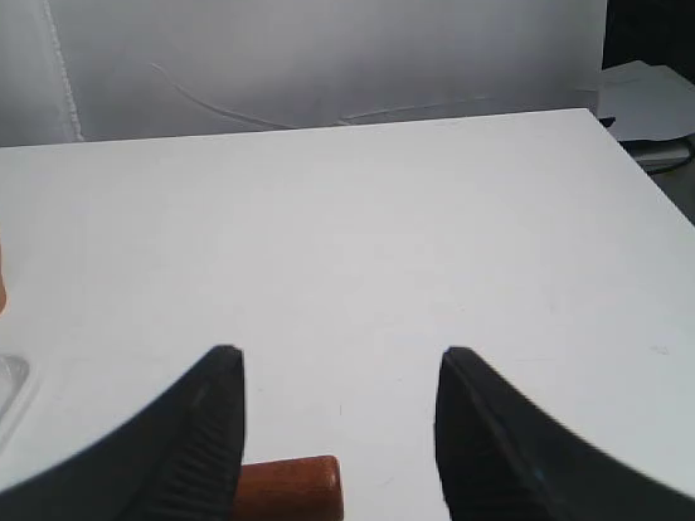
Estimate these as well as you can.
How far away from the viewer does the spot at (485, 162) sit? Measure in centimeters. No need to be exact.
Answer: Approximately 61 centimeters.
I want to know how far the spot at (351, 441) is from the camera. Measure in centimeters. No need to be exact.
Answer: It's 34 centimeters away.
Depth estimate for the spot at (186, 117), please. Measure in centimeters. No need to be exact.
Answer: Estimated at 81 centimeters.
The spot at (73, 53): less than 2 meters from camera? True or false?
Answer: true
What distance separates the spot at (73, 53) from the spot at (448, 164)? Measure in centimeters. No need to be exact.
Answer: approx 50 centimeters
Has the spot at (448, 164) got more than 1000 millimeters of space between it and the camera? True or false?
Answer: false
